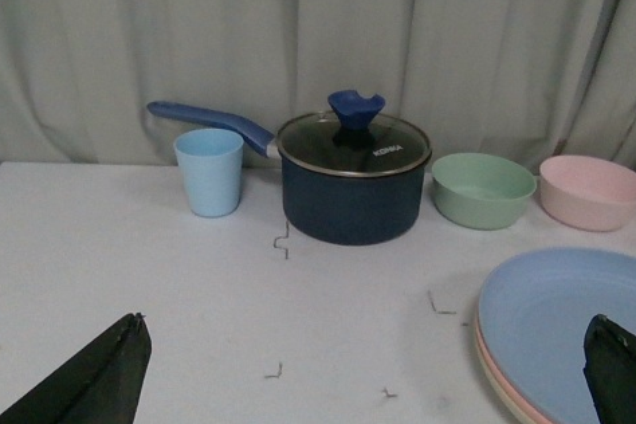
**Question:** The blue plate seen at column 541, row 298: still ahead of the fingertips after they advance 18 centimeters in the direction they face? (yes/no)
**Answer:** yes

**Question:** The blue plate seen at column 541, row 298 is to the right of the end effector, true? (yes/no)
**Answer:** yes

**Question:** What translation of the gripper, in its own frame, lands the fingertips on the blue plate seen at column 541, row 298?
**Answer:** right 20.3 centimeters, down 24.4 centimeters, forward 29.8 centimeters

